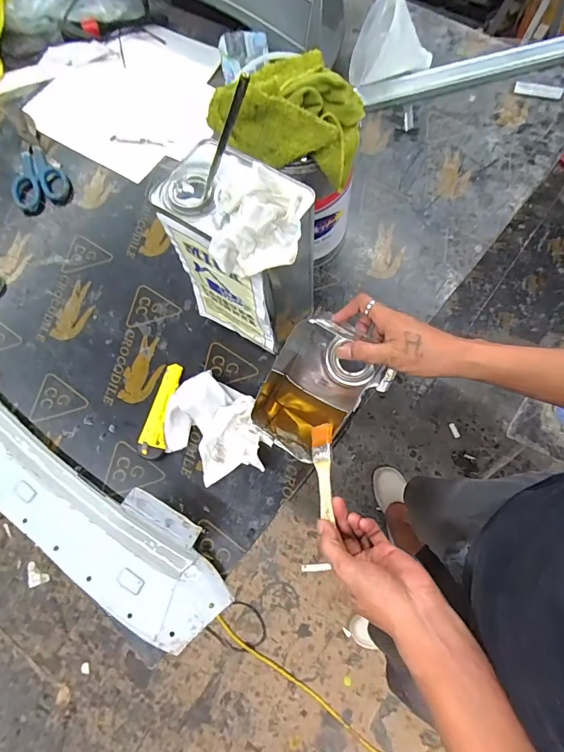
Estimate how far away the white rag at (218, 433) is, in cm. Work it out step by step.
Edges: (208, 371), (208, 487)
Physical size parallel to the image plane ≈ 16.4 cm
Size in pixels = 487 - 371 = 116 px
Focal length ≈ 400 px
Depth = focal length × physical size / size in pixels = 400 × 16.4 / 116 = 56.6 cm
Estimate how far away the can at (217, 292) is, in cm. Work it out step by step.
Edges: (202, 141), (275, 353)
Physical size parallel to the image plane ≈ 29.6 cm
Size in pixels = √((275 - 202)² + (353 - 141)²) = 224 px
Depth = focal length × physical size / size in pixels = 400 × 29.6 / 224 = 52.9 cm
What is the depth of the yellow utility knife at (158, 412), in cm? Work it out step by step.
Edges: (170, 365), (149, 460)
Physical size parallel to the image plane ≈ 14.3 cm
Size in pixels = √((170 - 149)² + (460 - 365)²) = 97 px
Depth = focal length × physical size / size in pixels = 400 × 14.3 / 97 = 59.0 cm
